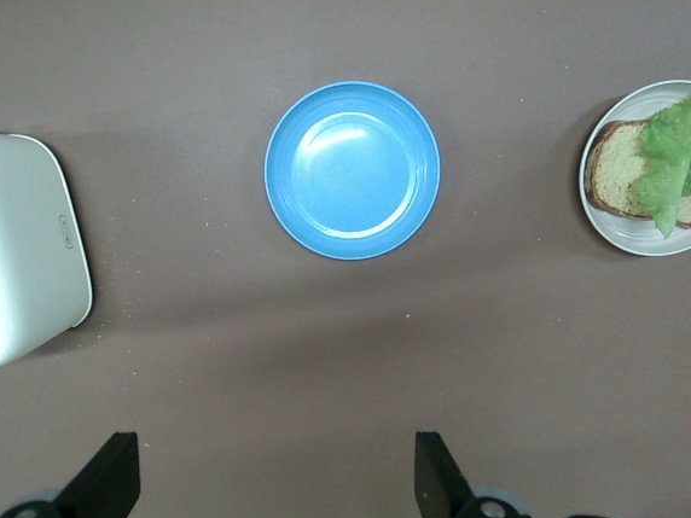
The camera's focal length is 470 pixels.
distance from fingertips to the blue plate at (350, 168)? 0.421 m
How far must the end effector travel sideways and vertically to aim directly at the toaster? 0.262 m left, 0.044 m up
how far till the fingertips are even with the toaster 0.253 m
